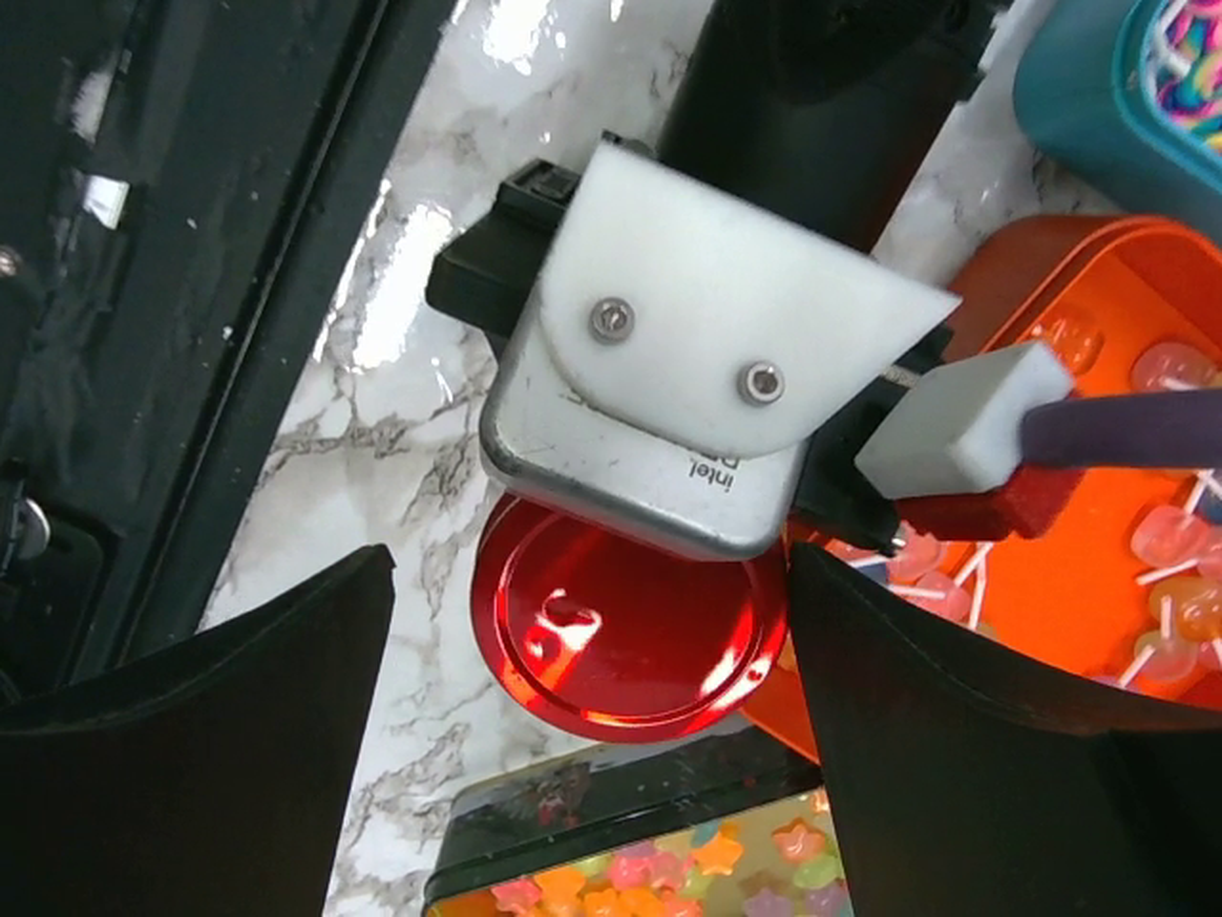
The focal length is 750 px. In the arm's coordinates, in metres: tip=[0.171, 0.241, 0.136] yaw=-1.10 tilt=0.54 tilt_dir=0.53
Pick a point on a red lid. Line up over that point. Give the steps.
Red lid: at (625, 640)
Spot straight below the gripper: (585, 561)
Offset right in the image ~ 0.008 m
Offset up in the image ~ -0.011 m
Image right, in the arm's axes = (cos(yaw), sin(yaw)) = (cos(-1.10), sin(-1.10)) = (0.454, -0.891)
Image up, in the arm's axes = (-sin(yaw), cos(yaw)) = (0.891, 0.454)
Move = offset right * image right + offset up * image up = 0.008 * (0.454, -0.891) + (-0.011) * (0.891, 0.454) = (-0.006, -0.012) m
New position = tip + move = (0.171, 0.241) + (-0.006, -0.012) = (0.165, 0.229) m
Distance to move = sqrt((-0.006)**2 + (-0.012)**2) = 0.013 m
Lined up already (within 0.02 m)? 0.013 < 0.02, so yes
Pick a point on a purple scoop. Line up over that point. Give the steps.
Purple scoop: at (1169, 428)
Spot straight below the gripper: (585, 561)
Offset right in the image ~ 0.057 m
Offset up in the image ~ 0.048 m
Image right, in the arm's axes = (cos(yaw), sin(yaw)) = (cos(-1.10), sin(-1.10)) = (0.454, -0.891)
Image up, in the arm's axes = (-sin(yaw), cos(yaw)) = (0.891, 0.454)
Move = offset right * image right + offset up * image up = 0.057 * (0.454, -0.891) + 0.048 * (0.891, 0.454) = (0.069, -0.029) m
New position = tip + move = (0.171, 0.241) + (0.069, -0.029) = (0.240, 0.212) m
Distance to move = sqrt(0.069**2 + (-0.029)**2) = 0.075 m
Lined up already (within 0.02 m)? 0.075 >= 0.02, so no
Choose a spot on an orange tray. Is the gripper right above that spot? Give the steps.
Orange tray: at (1135, 276)
Spot straight below the gripper: (585, 561)
Offset right in the image ~ 0.172 m
Offset up in the image ~ 0.046 m
Image right, in the arm's axes = (cos(yaw), sin(yaw)) = (cos(-1.10), sin(-1.10)) = (0.454, -0.891)
Image up, in the arm's axes = (-sin(yaw), cos(yaw)) = (0.891, 0.454)
Move = offset right * image right + offset up * image up = 0.172 * (0.454, -0.891) + 0.046 * (0.891, 0.454) = (0.119, -0.132) m
New position = tip + move = (0.171, 0.241) + (0.119, -0.132) = (0.290, 0.109) m
Distance to move = sqrt(0.119**2 + (-0.132)**2) = 0.178 m
Lined up (within 0.02 m)? 0.178 >= 0.02, so no
